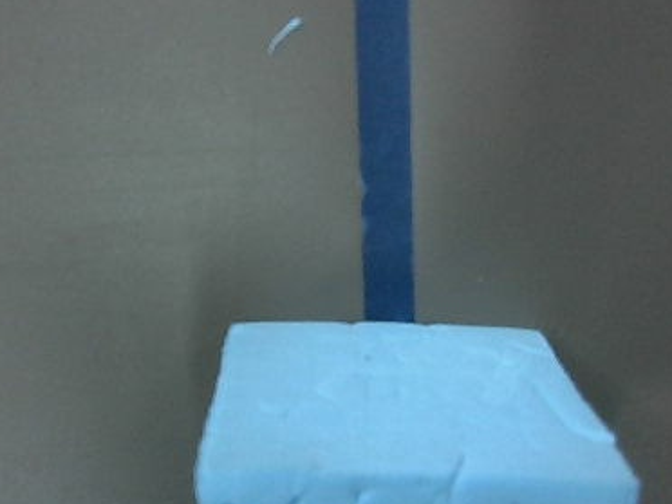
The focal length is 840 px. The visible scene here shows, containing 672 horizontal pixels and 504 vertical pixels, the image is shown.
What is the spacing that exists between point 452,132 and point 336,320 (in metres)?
0.043

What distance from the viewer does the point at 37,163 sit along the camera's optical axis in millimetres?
159

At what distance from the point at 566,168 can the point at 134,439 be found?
0.102 m

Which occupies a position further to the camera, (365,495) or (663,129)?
(663,129)

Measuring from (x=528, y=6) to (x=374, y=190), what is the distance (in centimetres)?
4.3

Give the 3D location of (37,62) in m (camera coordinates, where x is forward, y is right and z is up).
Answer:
(0.154, -0.055, 0.035)

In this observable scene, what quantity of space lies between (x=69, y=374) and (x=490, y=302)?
0.086 metres

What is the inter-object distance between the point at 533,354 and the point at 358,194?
4.4 cm

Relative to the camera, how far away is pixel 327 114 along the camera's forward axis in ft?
0.512

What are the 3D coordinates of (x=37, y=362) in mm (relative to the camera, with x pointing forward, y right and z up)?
(170, -61, -22)

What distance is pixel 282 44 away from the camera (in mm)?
153

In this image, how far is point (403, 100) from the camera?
0.510ft

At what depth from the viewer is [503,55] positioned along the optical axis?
0.153 meters

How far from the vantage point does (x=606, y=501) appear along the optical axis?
0.367 ft

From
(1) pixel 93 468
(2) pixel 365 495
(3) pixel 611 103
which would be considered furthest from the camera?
(1) pixel 93 468

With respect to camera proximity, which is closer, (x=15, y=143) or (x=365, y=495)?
(x=365, y=495)

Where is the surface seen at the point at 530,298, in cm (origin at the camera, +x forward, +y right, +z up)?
(16.5, 3.8, -0.9)

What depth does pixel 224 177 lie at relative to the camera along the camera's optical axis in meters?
0.160

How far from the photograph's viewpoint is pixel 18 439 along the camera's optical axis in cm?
17.4

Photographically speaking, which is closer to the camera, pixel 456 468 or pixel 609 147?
pixel 456 468

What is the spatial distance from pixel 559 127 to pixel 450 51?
0.025 meters

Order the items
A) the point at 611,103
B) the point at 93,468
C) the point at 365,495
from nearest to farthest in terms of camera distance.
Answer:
the point at 365,495 → the point at 611,103 → the point at 93,468

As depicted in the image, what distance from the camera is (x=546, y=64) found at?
0.154 meters
